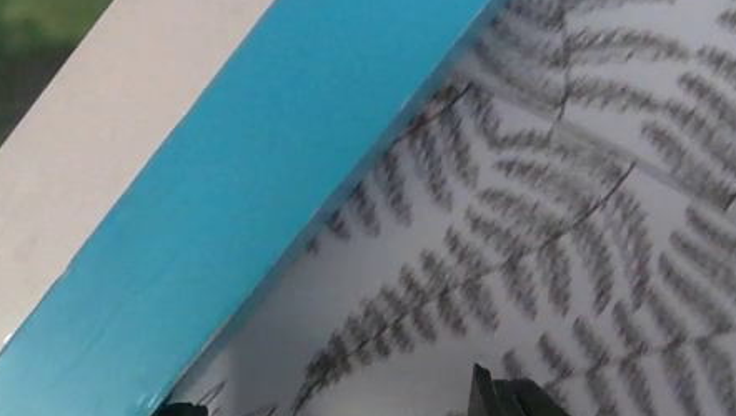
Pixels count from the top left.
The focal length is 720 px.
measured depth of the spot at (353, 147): 8.4 centimetres
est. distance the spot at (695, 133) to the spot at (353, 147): 4.7 centimetres
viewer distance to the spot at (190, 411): 8.3 centimetres
